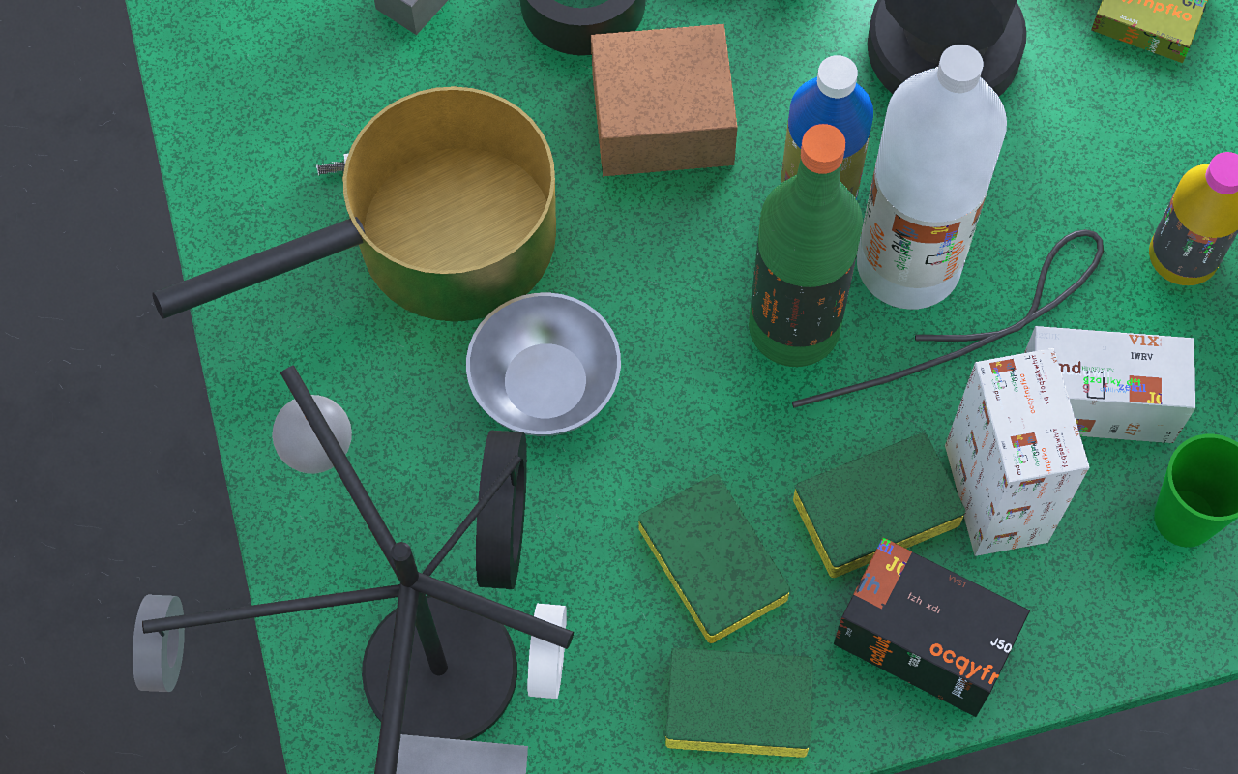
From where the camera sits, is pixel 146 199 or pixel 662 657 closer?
pixel 662 657

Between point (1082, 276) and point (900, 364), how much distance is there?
0.172 metres

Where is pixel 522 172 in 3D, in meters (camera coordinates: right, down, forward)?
(-0.082, -0.182, 1.787)

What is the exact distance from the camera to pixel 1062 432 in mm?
1513

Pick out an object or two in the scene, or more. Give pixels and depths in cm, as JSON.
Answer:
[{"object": "sponge", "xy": [713, 558], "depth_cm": 162.5}, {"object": "box", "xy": [929, 627], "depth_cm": 155.4}]

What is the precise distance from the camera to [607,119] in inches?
68.34

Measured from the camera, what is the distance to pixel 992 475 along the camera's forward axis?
60.77 inches

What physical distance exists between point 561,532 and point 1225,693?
3.550 ft

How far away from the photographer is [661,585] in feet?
5.400

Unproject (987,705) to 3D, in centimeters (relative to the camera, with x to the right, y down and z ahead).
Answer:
(28.1, 24.4, 160.6)

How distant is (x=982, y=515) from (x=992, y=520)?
27mm

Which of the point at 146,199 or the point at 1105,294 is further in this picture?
the point at 146,199

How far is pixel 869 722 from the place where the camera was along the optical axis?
1.602 metres

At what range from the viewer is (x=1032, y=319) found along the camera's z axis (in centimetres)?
172.8

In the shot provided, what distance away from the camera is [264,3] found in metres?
1.860

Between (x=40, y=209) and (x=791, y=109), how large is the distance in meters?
1.342

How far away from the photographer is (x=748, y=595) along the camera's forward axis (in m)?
1.613

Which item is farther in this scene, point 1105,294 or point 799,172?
point 1105,294
